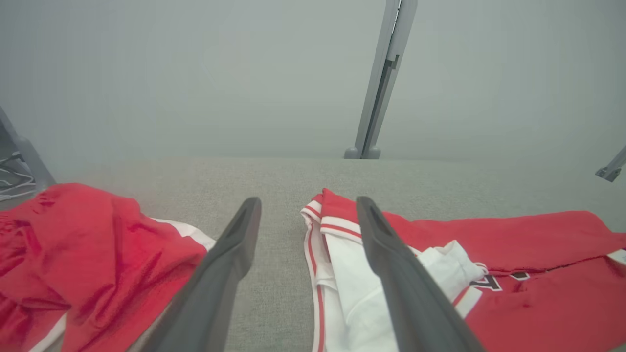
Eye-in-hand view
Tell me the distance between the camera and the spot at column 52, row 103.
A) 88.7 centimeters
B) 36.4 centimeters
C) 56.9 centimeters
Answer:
C) 56.9 centimeters
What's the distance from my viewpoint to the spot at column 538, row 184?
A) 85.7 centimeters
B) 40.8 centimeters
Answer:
B) 40.8 centimeters
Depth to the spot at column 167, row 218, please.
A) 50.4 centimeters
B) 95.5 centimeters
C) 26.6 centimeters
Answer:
C) 26.6 centimeters
